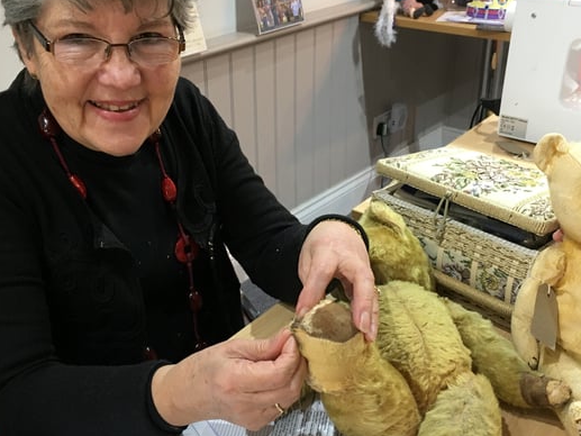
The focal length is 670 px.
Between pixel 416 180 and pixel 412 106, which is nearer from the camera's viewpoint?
pixel 416 180

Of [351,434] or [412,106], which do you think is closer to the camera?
[351,434]

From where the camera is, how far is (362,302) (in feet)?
2.69

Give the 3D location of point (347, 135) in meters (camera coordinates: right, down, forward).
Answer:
(0.24, -0.34, 2.79)

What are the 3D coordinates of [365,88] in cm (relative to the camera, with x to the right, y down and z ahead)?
(31, -54, 279)

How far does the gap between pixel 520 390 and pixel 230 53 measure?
151 centimetres

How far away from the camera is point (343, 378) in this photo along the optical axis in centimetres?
74

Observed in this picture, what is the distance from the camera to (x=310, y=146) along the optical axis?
2604 millimetres

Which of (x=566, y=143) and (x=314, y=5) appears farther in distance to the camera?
(x=314, y=5)

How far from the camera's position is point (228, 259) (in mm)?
1228

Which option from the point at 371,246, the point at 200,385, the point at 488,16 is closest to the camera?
the point at 200,385

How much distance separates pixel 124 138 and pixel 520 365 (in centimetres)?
62

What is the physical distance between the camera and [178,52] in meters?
0.94

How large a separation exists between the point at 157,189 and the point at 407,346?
475 mm

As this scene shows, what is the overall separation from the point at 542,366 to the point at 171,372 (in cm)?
50

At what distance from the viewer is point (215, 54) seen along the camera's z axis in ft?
6.62

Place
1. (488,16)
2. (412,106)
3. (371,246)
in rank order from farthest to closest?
(412,106) → (488,16) → (371,246)

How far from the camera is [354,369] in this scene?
748 mm

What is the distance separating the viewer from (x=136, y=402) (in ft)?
2.62

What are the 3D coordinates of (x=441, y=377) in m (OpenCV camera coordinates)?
(0.19, 0.20, 0.83)

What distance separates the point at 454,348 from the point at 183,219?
48cm

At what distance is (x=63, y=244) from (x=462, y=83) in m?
2.85

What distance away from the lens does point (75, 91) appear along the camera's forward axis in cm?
89
